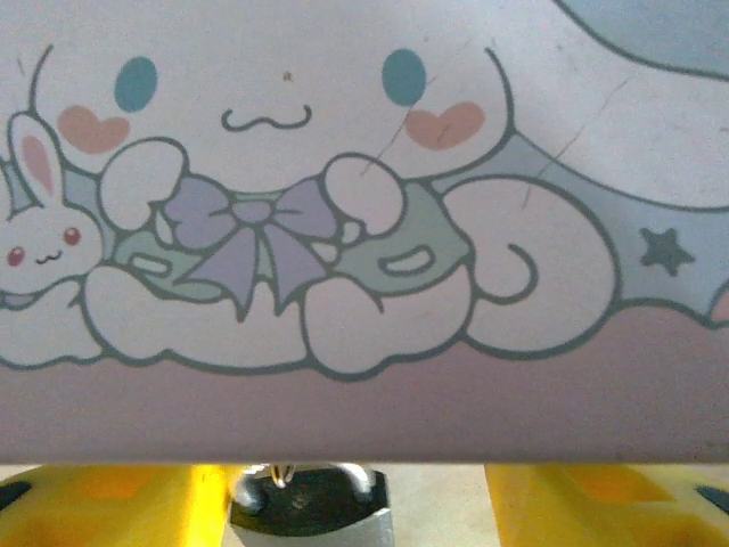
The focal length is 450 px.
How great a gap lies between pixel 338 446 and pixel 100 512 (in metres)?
0.033

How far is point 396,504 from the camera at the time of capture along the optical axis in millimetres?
111

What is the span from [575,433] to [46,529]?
2.79 inches

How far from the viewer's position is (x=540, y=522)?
66 millimetres

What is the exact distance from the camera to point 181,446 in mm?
62

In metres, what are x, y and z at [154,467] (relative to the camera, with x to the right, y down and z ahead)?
(-0.031, 0.029, 0.067)

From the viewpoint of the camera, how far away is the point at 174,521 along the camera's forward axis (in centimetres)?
6.3

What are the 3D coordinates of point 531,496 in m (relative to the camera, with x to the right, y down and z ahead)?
(0.027, 0.034, 0.069)

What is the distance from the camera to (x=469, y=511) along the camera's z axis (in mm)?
111

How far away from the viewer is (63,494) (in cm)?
6.2

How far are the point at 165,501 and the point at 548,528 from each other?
5.4 cm

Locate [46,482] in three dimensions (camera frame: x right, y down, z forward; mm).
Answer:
(-45, 30, 65)

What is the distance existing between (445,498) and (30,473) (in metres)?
0.088

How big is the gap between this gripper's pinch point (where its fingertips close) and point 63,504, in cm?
5.3

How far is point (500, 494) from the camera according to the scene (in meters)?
0.083

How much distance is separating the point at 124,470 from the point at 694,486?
0.276 feet

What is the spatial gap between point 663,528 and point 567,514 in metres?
0.013

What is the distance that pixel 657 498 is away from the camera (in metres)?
0.062

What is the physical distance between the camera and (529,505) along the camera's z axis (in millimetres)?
70
